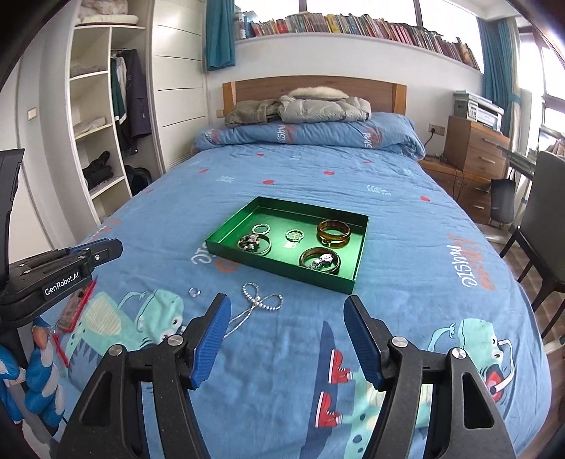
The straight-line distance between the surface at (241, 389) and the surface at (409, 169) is 117.6 centimetres.
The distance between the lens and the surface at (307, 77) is 140.5 centimetres.
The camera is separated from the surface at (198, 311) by 33.0 centimetres.
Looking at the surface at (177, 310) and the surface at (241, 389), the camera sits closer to the surface at (241, 389).
